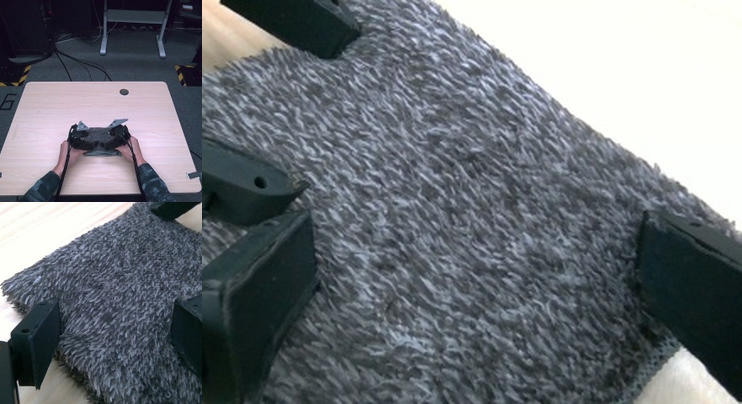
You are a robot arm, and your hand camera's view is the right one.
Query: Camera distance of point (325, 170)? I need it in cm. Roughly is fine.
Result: 10 centimetres.
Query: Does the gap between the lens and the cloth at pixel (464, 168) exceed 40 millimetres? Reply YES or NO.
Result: YES
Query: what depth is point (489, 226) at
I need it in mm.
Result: Its depth is about 94 millimetres.
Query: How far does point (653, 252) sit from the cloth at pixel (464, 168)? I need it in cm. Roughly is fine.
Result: Just about 5 centimetres.
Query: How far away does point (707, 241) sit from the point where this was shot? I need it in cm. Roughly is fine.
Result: It's roughly 7 centimetres from the lens.
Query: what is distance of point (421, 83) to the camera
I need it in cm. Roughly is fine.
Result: I'd estimate 11 centimetres.
